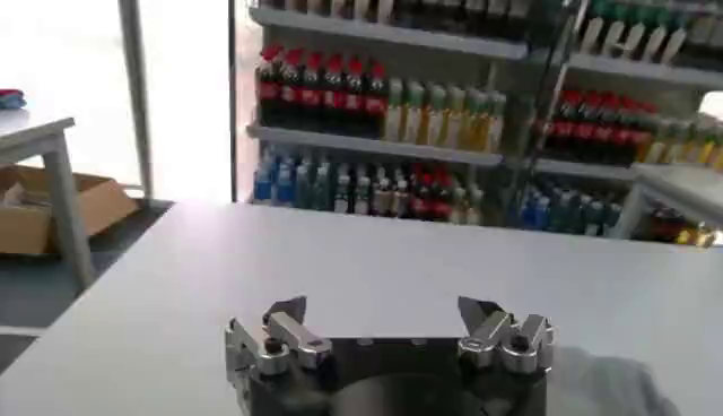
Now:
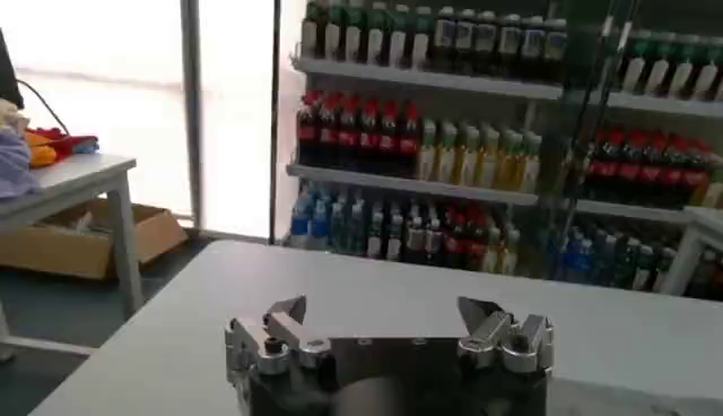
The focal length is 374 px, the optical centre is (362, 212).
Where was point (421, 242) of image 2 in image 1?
[389, 203]
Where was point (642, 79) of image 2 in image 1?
[599, 40]
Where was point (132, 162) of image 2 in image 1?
[70, 120]
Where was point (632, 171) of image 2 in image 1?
[586, 131]
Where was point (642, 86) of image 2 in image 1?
[599, 47]
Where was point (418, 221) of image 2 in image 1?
[385, 182]
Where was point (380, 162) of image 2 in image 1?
[345, 122]
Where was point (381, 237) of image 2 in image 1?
[347, 200]
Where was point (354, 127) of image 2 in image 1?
[317, 85]
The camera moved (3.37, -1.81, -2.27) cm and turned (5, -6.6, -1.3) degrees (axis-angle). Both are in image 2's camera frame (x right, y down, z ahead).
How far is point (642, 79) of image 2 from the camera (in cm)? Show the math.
Match in image 1: (599, 40)
Lens distortion: small
With the camera's turn undone = (599, 40) rotated by (-5, 6.6, 1.3) degrees = (658, 72)
Shift in x = 658 - 642 = 16 px
Pixels from centre = 658 - 362 = 296 px
Depth = (focal length * move right - pixels from centre * move ahead) / shift = (374 * 3.37 - 296 * (-2.27)) / 16 = (1260.38 - (-671.92)) / 16 = 1932.3 / 16 = 120.8 cm
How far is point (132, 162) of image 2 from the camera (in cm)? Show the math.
Match in image 1: (70, 120)
Lens distortion: small
With the camera's turn undone = (70, 120) rotated by (-5, 6.6, 1.3) degrees = (140, 154)
Shift in x = 140 - 132 = 8 px, too small to triangulate
Depth ≈ 98.7 cm
